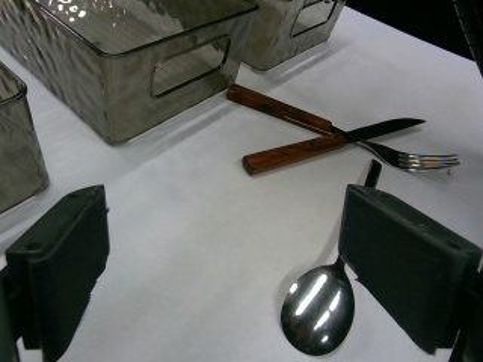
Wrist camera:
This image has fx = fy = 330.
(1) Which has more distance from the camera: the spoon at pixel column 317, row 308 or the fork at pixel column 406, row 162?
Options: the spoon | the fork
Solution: the fork
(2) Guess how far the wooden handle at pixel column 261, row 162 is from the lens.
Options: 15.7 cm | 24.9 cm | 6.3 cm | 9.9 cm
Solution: 24.9 cm
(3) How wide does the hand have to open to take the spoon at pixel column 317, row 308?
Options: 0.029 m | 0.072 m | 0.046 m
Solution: 0.046 m
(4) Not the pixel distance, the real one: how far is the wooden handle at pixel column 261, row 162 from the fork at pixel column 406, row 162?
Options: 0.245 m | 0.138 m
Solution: 0.138 m
